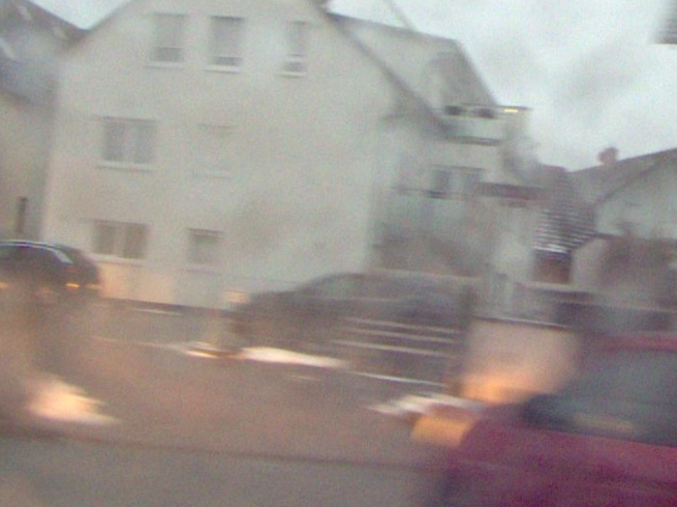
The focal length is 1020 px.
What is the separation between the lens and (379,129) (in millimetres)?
28468

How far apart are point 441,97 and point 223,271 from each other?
381 inches

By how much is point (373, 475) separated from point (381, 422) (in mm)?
2489

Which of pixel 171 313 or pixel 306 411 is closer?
pixel 306 411

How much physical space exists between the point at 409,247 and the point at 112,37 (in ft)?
33.8

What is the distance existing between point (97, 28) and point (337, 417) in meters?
22.2

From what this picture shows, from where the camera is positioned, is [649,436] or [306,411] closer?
[649,436]

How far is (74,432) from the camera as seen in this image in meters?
9.23

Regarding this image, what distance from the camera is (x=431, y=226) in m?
27.7

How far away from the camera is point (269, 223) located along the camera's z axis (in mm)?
29235

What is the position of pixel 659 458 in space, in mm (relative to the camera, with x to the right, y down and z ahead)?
(1279, 788, 3902)

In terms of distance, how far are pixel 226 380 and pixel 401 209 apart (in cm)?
1417

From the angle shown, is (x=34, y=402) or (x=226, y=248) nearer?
(x=34, y=402)

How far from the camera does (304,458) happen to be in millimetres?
9318

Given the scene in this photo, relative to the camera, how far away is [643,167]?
69.9m

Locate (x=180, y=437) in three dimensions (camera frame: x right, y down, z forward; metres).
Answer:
(-1.41, 1.62, 9.55)

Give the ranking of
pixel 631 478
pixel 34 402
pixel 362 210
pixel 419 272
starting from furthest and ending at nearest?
pixel 419 272 → pixel 362 210 → pixel 34 402 → pixel 631 478

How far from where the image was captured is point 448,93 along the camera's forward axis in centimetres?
3460

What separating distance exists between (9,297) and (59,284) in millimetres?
5049

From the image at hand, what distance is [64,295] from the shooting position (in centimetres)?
2682

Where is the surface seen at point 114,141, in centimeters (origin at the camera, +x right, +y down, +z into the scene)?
(-634, -308, 3121)

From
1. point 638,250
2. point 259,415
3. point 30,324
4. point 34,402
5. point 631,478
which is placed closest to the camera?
point 631,478

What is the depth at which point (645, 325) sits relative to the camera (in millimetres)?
18875
